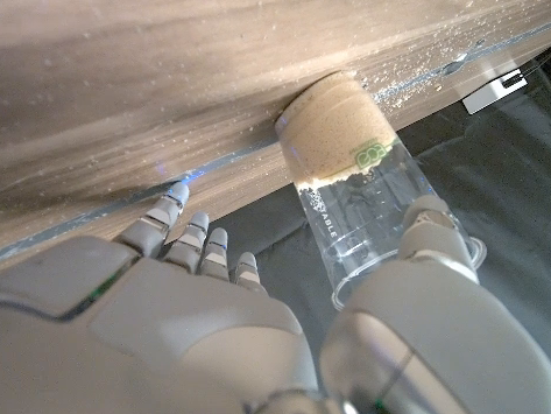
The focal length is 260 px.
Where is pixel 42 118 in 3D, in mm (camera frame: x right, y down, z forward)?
(-73, -26, 75)

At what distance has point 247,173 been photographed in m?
0.27

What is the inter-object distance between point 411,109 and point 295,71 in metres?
0.39

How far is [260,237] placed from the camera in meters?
0.49

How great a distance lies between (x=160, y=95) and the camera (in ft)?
0.31

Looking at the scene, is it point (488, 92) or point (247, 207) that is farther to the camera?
point (488, 92)

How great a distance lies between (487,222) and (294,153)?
2.360 ft

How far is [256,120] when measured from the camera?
0.17 metres

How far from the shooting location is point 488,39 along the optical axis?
0.977 ft

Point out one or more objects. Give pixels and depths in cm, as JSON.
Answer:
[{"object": "sugar cup", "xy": [340, 161], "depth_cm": 15.5}, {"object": "power strip", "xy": [502, 84], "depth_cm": 74.9}]

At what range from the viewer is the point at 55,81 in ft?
0.22

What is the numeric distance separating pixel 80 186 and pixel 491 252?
2.695 ft

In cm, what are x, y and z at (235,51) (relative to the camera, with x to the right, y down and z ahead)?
(-1.5, -5.4, 9.8)

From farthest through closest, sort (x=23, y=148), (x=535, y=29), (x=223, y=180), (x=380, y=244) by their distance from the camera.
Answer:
(x=535, y=29), (x=223, y=180), (x=380, y=244), (x=23, y=148)

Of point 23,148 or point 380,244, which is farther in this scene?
point 380,244

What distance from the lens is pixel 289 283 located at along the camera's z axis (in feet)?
1.59

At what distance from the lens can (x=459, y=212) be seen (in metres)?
0.67

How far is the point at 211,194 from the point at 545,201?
93.4cm
